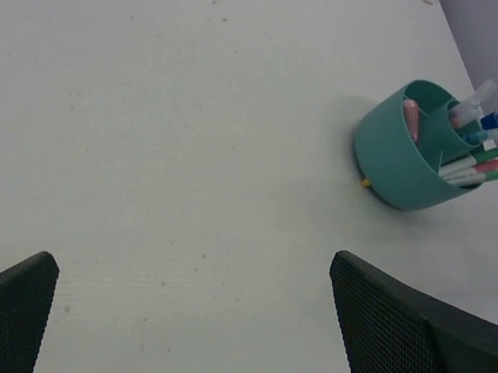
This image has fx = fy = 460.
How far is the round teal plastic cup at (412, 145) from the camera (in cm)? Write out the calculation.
True size ≈ 13.9 cm
Edge pixels: (394, 94), (433, 205)
Size in pixels = sqrt((433 - 394)^2 + (205 - 94)^2) = 118 px
Depth = focal length * true size / size in pixels = 460 * 13.9 / 118 = 54.2 cm
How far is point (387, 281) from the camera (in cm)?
11.8
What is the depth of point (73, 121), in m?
0.419
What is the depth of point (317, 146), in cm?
56.6
